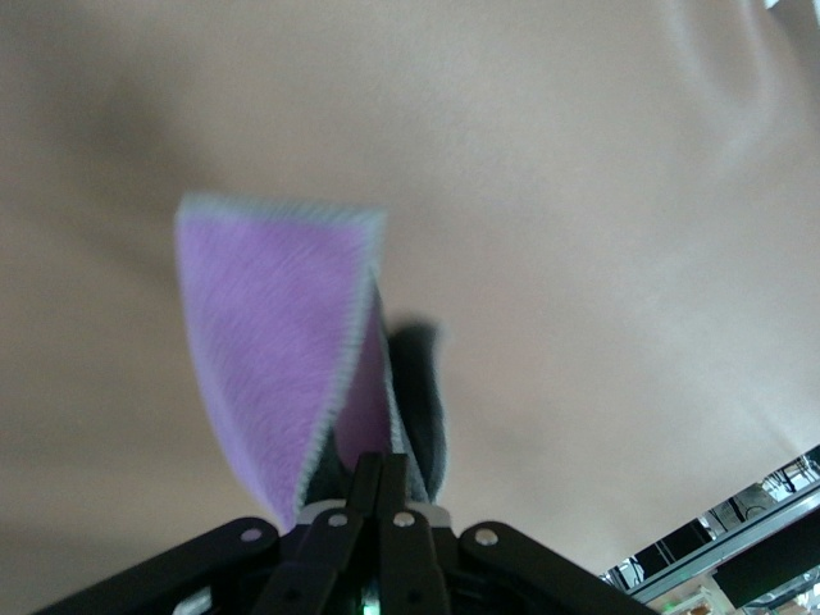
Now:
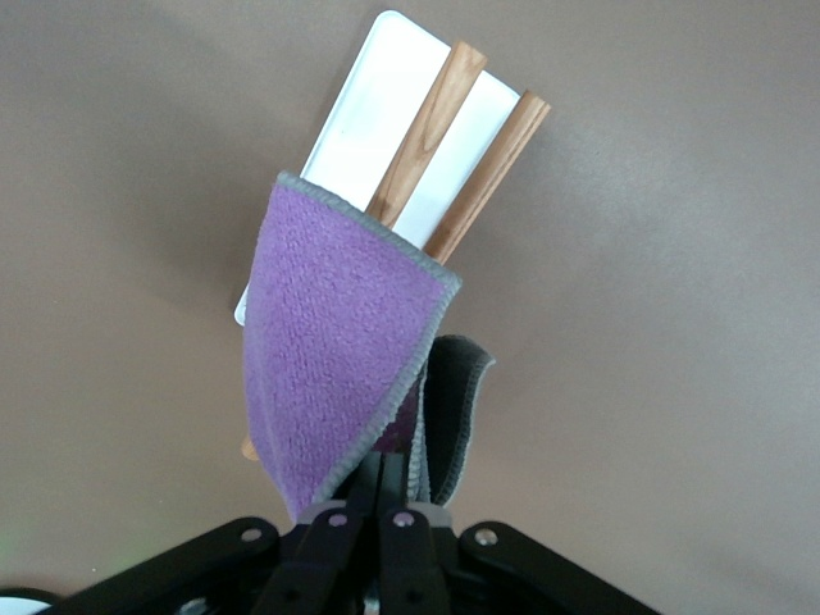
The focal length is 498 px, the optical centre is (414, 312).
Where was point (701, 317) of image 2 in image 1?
[381, 43]
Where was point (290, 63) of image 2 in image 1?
out of view
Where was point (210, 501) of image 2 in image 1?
out of view
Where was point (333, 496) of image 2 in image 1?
moved
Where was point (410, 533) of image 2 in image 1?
on the gripper
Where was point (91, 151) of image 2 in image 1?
out of view
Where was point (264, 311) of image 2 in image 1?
moved
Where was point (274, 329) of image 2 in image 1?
moved
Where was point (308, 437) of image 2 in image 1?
moved
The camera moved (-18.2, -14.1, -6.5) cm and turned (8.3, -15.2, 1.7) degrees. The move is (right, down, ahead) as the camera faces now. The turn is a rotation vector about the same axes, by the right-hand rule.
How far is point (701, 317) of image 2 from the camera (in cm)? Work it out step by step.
Same point in image 1: (381, 43)
Lens distortion: small
With the camera's turn undone = (381, 43) rotated by (-8.3, 15.2, -1.7) degrees = (506, 126)
Parallax in x = 506 − 701 = -195 px
Pixels from centre = 506 − 414 = 92 px
Depth = (focal length × move right − pixels from centre × move ahead) / parallax = (498 × (-18.2) − 92 × (-6.5)) / (-195) = (-9063.6 − (-598)) / (-195) = -8465.6 / (-195) = 43.4 cm
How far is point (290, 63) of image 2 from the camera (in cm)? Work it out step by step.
Same point in image 1: out of view, so can't triangulate
Estimated depth ≈ 30.2 cm
